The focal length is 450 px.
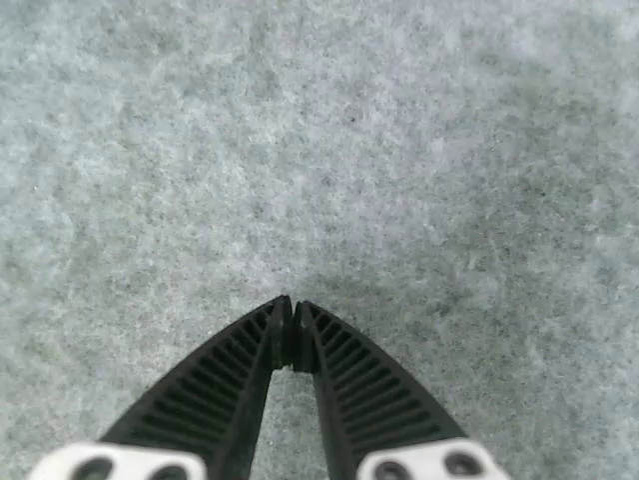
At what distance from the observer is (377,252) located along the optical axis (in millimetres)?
141

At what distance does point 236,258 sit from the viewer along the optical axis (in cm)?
13.8

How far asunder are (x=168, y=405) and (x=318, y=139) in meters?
0.090

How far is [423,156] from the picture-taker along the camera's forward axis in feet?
0.476

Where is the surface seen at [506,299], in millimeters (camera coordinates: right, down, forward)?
(60, 21, 143)

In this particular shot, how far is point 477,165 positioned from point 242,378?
3.91 inches

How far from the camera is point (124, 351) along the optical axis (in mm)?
133

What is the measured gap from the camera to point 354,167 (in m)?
0.143

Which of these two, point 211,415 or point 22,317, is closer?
point 211,415

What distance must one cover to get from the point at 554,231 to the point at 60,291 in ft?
0.502

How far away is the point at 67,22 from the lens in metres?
0.141

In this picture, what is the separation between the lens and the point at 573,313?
0.473ft

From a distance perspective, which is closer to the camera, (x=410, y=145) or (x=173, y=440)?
(x=173, y=440)

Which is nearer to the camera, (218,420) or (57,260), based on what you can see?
(218,420)

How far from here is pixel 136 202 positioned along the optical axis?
138mm

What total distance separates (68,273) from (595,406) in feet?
0.545

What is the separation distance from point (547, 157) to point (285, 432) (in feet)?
0.392

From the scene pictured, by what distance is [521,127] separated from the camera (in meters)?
0.148

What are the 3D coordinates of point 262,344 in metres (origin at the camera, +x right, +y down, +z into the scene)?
(-0.012, 0.026, 0.105)

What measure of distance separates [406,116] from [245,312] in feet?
0.263

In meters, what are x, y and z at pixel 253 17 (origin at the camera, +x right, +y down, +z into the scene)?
(-0.020, -0.069, 0.145)
